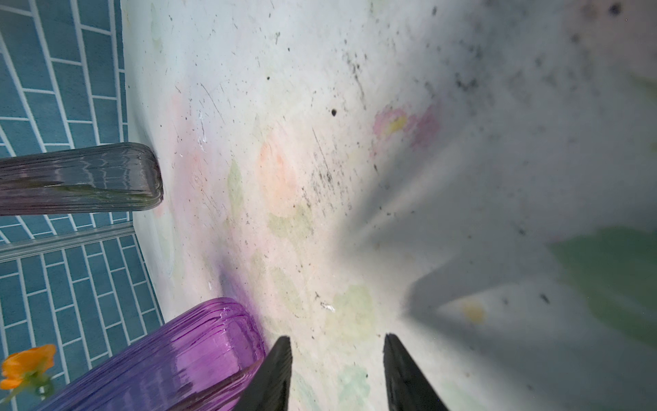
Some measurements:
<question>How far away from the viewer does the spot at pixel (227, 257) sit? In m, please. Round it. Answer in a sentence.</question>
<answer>The spot at pixel (227, 257) is at a depth of 0.24 m.</answer>
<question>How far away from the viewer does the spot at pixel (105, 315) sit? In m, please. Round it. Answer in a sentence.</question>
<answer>The spot at pixel (105, 315) is at a depth of 0.67 m.</answer>
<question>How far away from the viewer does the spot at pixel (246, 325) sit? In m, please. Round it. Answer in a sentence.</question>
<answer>The spot at pixel (246, 325) is at a depth of 0.22 m.</answer>
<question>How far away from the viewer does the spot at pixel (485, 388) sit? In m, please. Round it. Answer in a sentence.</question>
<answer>The spot at pixel (485, 388) is at a depth of 0.09 m.</answer>
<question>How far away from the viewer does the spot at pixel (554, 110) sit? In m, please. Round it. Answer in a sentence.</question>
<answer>The spot at pixel (554, 110) is at a depth of 0.06 m.</answer>
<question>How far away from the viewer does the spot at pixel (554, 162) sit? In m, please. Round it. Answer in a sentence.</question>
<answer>The spot at pixel (554, 162) is at a depth of 0.06 m.</answer>
